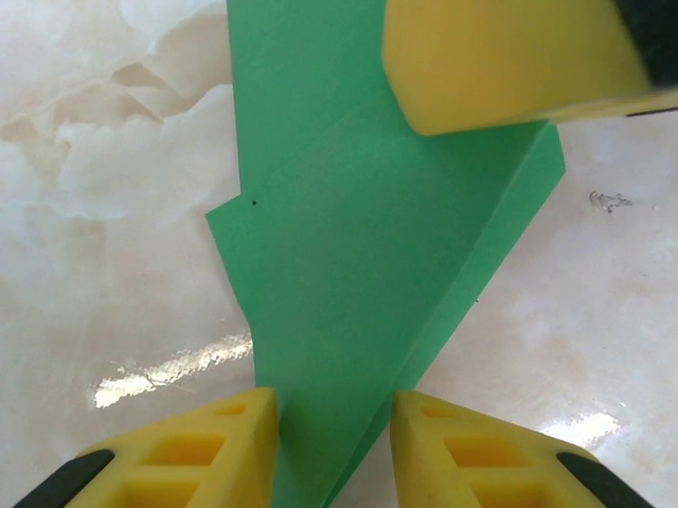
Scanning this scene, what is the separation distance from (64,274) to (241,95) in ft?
0.23

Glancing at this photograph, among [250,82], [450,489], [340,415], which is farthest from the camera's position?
[250,82]

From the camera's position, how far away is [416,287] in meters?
0.10

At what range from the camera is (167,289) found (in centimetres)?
11.4

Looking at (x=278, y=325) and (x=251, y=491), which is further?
(x=278, y=325)

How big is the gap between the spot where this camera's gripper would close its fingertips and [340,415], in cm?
0.7

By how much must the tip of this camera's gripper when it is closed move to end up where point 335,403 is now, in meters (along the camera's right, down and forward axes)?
(0.000, 0.001, 0.006)

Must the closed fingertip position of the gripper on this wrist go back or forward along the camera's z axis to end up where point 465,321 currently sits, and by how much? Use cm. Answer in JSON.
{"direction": "forward", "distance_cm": 2.1}

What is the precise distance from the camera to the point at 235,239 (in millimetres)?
114

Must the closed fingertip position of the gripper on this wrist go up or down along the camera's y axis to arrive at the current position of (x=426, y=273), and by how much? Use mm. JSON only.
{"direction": "up", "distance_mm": 30}

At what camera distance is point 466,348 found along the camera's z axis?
0.11m

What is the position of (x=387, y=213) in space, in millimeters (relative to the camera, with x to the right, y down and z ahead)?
(13, -11, 100)

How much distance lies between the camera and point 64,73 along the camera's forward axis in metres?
0.12

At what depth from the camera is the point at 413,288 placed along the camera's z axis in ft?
0.32

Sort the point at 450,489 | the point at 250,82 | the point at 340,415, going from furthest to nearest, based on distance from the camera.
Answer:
the point at 250,82 → the point at 340,415 → the point at 450,489

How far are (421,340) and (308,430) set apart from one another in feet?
0.12

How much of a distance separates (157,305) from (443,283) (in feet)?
0.25

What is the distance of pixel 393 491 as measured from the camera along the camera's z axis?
10.9 cm

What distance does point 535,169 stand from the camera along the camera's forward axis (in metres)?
0.12

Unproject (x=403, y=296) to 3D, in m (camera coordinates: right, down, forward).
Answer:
(0.017, 0.009, 0.099)

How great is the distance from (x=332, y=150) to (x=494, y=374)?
0.07m

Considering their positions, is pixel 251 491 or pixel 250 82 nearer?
pixel 251 491

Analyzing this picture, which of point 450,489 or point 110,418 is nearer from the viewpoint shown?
point 450,489

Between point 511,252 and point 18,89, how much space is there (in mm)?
149

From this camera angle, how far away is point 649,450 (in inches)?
4.39

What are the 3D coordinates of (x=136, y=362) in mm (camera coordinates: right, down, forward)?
(-53, 28, 111)
